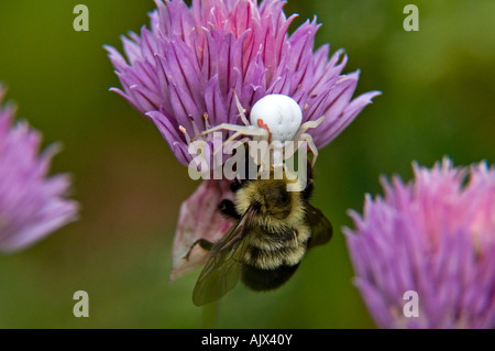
[INFO] distance from camera to the bumblebee: 10.9 cm
[INFO] estimated depth of the white crab spider: 10.3 cm
[INFO] pixel x=255, y=236 z-depth: 10.8 cm
